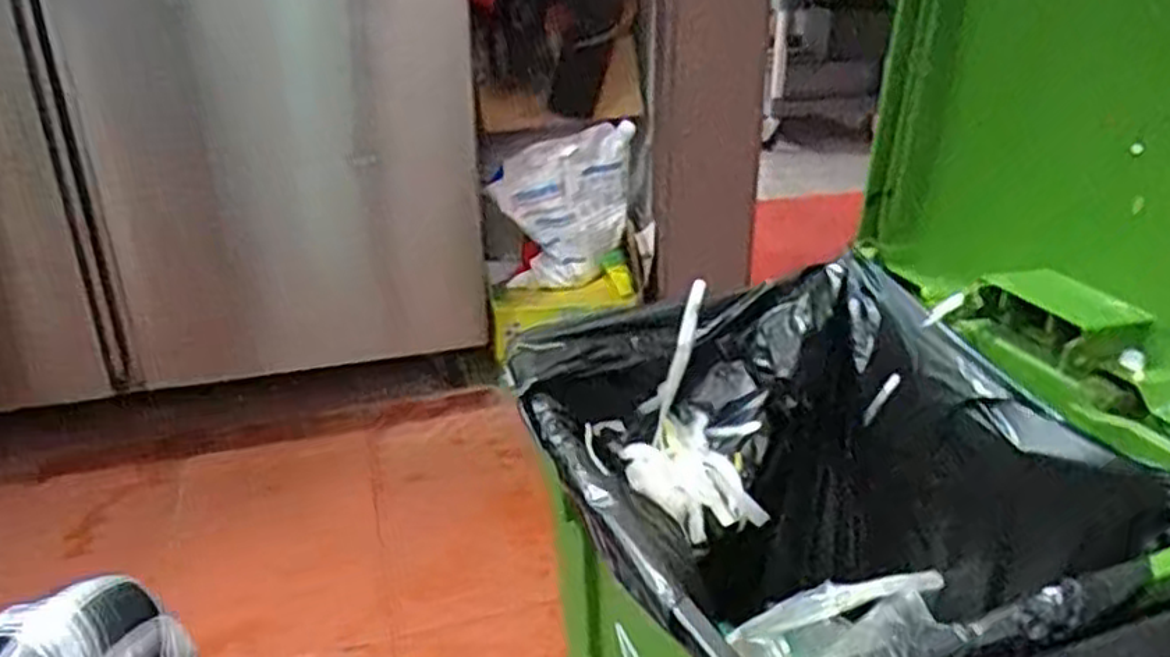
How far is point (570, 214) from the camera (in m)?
1.65
